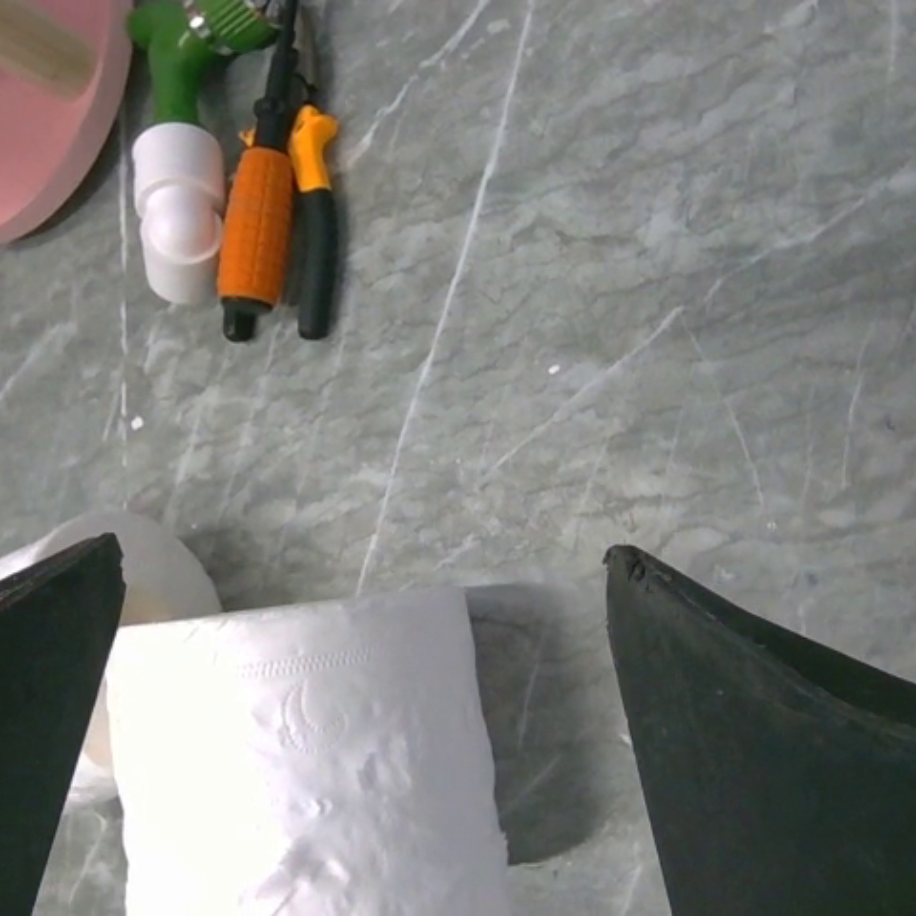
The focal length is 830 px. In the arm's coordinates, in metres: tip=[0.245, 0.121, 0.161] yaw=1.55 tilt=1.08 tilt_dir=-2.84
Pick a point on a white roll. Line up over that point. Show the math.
White roll: pixel (298, 726)
Going straight down, the gripper lands at: (605, 556)
Gap right in the image ~ -0.051 m
Gap up in the image ~ -0.043 m
Image right, in the arm's axes = (cos(yaw), sin(yaw)) = (cos(1.55), sin(1.55)) = (0.021, 1.000)
Image up, in the arm's axes = (-sin(yaw), cos(yaw)) = (-1.000, 0.021)
Move = gap right * image right + gap up * image up = -0.051 * (0.021, 1.000) + (-0.043) * (-1.000, 0.021) = (0.042, -0.052) m
Target = tip + move = (0.245, 0.121) + (0.042, -0.052) = (0.287, 0.069) m
Distance to move = sqrt(0.042**2 + (-0.052)**2) = 0.067 m
Already lined up (within 0.02 m)? 0.067 >= 0.02, so no
